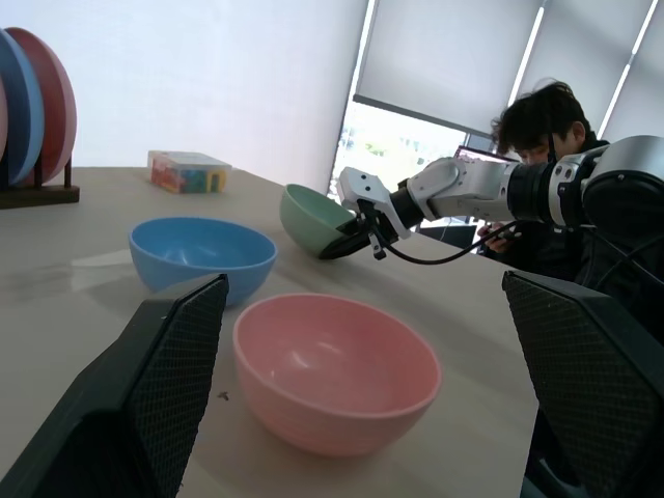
- How wide is the pink bowl near x=337, y=378, for grasping purposes?
- 111 mm.
- Depth comparison between the green bowl near x=312, y=217 and the pink bowl near x=337, y=378: which is farther?
- The green bowl.
- How much distance separates the camera from the blue bowl near x=173, y=249?
- 423 mm.
